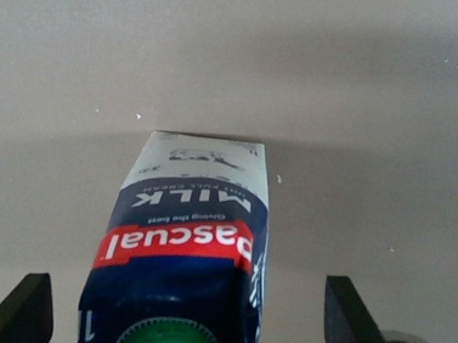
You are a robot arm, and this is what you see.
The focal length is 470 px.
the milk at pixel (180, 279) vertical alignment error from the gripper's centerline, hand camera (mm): up: 20
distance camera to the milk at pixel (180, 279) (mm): 137
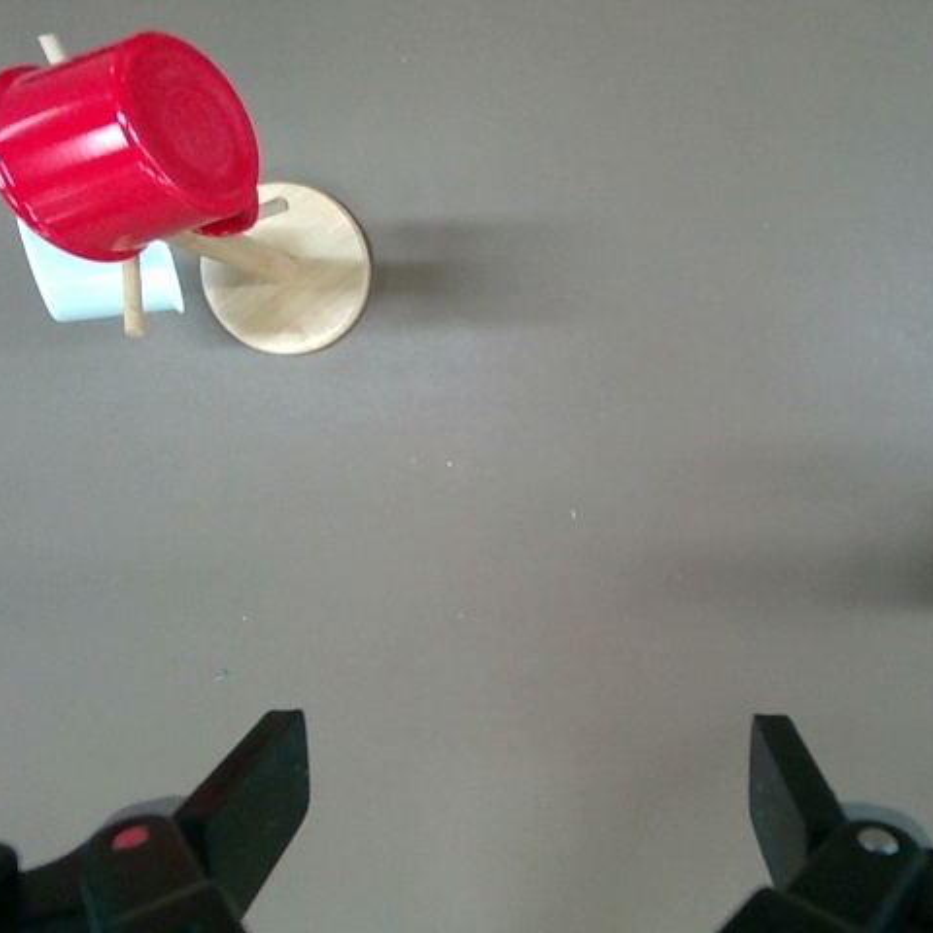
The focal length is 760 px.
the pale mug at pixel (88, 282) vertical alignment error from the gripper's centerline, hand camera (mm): up: 144
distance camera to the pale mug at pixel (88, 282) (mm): 400
